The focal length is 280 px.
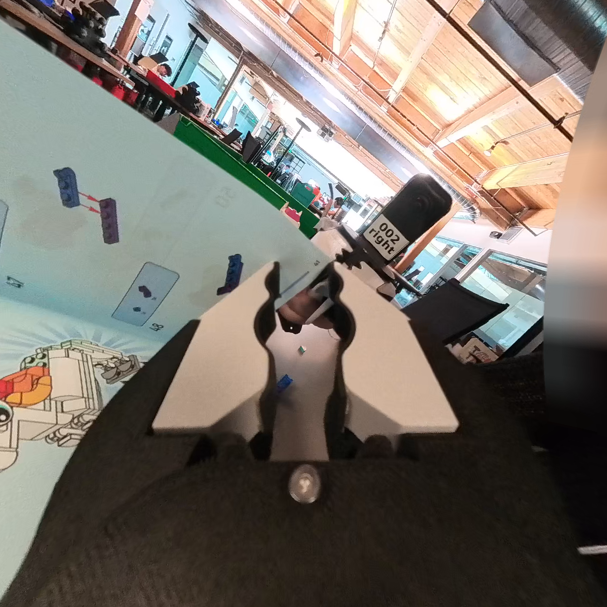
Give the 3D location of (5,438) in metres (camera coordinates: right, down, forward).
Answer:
(-0.108, 0.048, 0.106)

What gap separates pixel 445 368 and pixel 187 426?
0.221ft

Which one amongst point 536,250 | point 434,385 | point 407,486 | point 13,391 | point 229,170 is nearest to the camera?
point 407,486

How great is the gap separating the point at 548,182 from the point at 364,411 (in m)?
5.309

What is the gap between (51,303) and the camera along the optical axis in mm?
148

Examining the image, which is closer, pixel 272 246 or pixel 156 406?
pixel 156 406

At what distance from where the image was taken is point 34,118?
94 millimetres

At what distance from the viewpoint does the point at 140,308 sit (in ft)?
0.533

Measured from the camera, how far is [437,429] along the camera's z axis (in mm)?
64

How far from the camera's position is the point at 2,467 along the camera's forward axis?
0.330 ft

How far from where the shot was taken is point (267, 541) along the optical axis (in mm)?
45

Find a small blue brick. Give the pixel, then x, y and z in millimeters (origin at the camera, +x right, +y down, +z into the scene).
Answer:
(284,382), at (-15, 66, 238)

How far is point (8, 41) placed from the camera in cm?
8.1

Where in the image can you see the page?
[118,211]

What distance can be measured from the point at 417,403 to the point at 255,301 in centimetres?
6.2

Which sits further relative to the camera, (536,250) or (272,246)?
(536,250)

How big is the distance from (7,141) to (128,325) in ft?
0.332

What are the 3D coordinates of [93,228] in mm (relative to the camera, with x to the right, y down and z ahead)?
(-93, -34, 125)

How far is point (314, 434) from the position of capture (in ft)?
0.726
